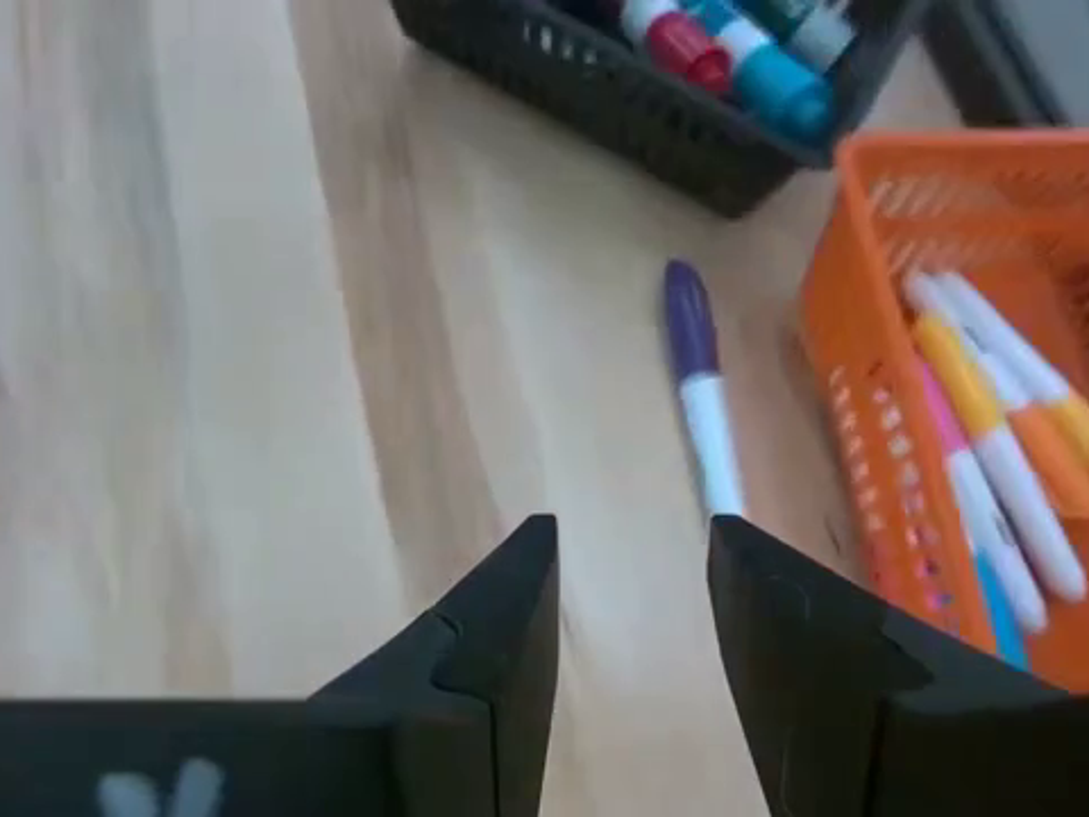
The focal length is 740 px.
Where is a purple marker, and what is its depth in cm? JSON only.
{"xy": [688, 309], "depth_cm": 21.5}
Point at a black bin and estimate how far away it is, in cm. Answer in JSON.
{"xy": [518, 41], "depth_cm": 21.0}
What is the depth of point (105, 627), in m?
0.18
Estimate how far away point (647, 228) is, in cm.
23.3
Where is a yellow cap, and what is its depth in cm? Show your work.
Position in the image: (972, 393)
Edge pixels: (924, 314), (991, 430)
Size in the image = sqrt((991 - 924)^2 + (430 - 314)^2) = 134 px
True size: about 3.8 cm
Distance from the camera = focal length * true size / size in the image = 740 * 3.8 / 134 = 21.0 cm
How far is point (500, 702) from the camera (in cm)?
6.0
